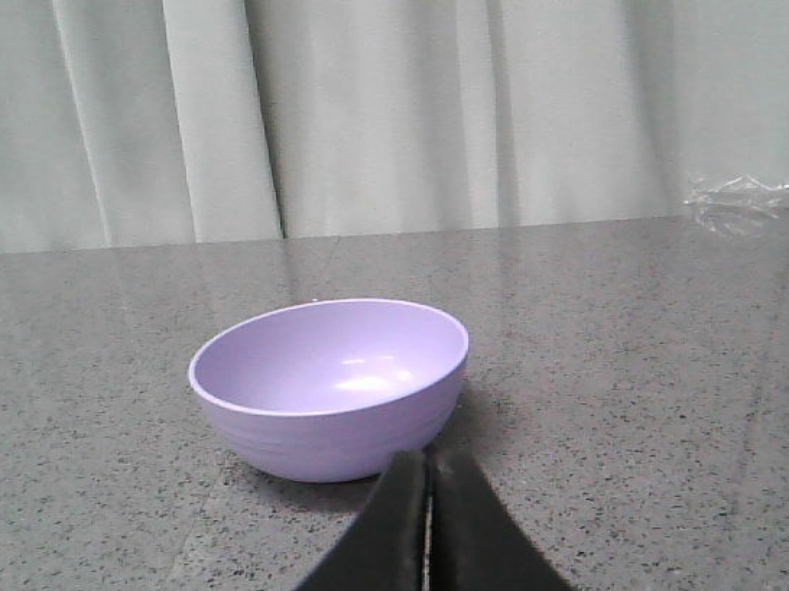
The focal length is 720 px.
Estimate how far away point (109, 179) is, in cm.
75.6
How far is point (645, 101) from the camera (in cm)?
72.4
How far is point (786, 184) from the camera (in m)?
0.751
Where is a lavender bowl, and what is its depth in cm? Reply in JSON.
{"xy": [320, 389], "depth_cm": 39.0}
